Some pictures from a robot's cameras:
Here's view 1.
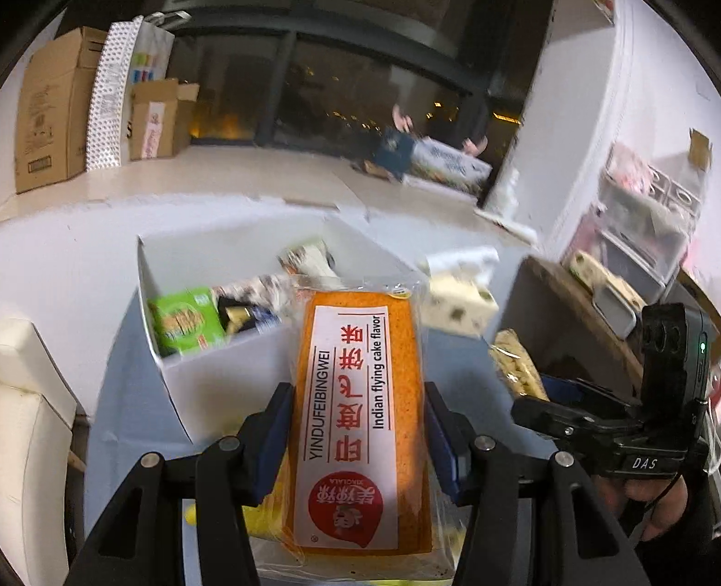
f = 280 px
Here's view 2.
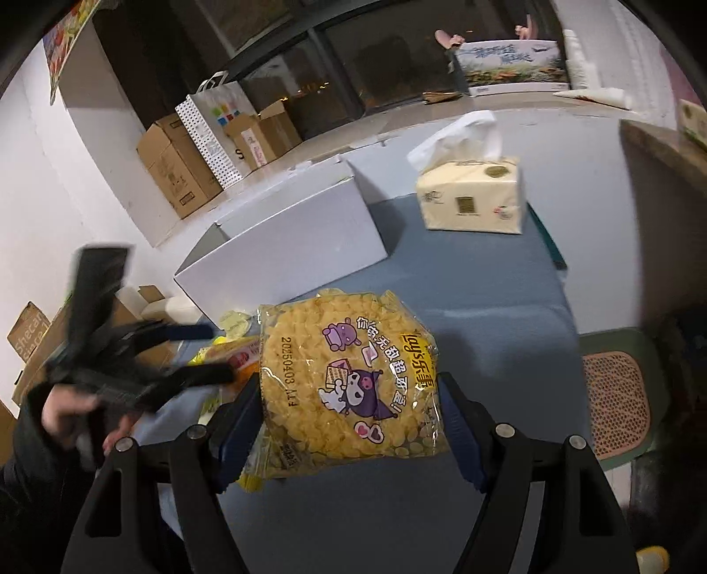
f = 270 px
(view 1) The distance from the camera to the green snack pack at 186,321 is 10 in.
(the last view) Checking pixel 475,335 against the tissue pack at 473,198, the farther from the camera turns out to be the tissue pack at 473,198.
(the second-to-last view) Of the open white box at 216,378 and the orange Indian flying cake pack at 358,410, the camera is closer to the orange Indian flying cake pack.
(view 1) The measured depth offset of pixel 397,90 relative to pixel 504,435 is 20 in.
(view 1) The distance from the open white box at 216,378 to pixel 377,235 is 15 in.
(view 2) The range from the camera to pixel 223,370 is 7 in.
